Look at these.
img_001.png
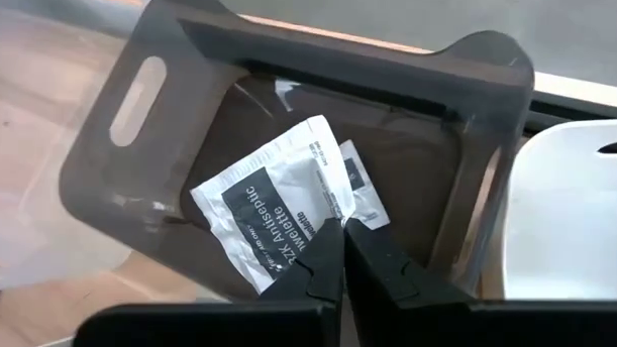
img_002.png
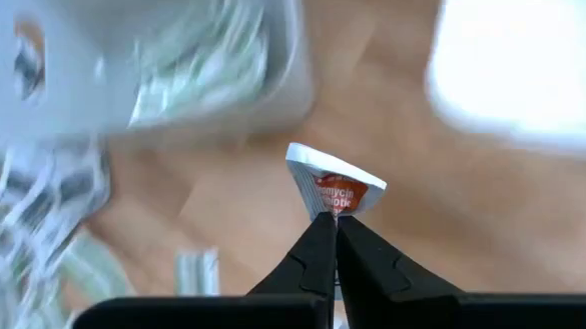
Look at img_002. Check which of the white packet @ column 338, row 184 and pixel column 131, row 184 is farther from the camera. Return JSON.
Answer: {"value": "pixel column 131, row 184"}
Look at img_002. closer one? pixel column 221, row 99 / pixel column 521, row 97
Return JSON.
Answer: {"value": "pixel column 521, row 97"}
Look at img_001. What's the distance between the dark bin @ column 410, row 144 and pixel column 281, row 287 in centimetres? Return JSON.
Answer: {"value_cm": 16.1}
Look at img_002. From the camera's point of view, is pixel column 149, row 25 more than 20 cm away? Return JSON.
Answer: {"value": true}
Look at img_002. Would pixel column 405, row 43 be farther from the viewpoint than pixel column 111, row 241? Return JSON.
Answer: {"value": false}
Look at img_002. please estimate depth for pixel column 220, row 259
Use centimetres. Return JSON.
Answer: {"value_cm": 23.3}
